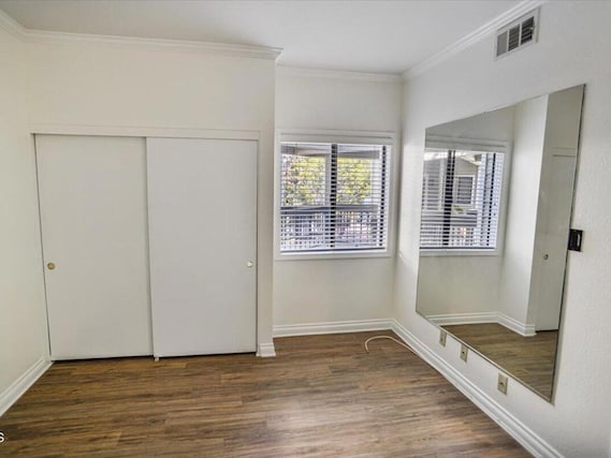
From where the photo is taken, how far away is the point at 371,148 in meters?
3.62

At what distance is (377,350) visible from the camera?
3.35 m

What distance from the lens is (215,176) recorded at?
9.69 feet

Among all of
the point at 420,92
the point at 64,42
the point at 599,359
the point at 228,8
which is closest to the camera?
the point at 599,359

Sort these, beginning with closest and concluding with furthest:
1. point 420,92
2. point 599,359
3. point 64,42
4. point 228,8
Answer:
1. point 599,359
2. point 228,8
3. point 64,42
4. point 420,92

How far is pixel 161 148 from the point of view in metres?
2.85

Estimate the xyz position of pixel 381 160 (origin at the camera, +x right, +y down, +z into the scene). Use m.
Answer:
(0.79, -0.71, 3.66)

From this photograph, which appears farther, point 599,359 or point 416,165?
point 416,165

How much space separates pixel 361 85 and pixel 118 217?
8.38 feet

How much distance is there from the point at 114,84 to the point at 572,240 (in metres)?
3.23

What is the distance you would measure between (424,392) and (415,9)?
2.65 metres

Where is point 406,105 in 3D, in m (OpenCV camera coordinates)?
(1.01, -1.24, 3.55)

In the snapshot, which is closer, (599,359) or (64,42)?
(599,359)

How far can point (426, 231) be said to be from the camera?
318cm

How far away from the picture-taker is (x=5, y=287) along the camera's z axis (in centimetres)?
238

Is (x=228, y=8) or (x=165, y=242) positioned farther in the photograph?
(x=165, y=242)

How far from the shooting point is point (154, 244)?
2.93 m

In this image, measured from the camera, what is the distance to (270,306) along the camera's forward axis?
10.4 ft

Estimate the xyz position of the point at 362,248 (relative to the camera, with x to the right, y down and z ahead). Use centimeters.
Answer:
(60, 20, 374)

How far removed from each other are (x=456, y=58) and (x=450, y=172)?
883mm

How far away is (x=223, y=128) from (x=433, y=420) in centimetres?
265

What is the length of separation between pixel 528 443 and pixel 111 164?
3.47 meters

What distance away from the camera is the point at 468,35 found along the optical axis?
2.58 m
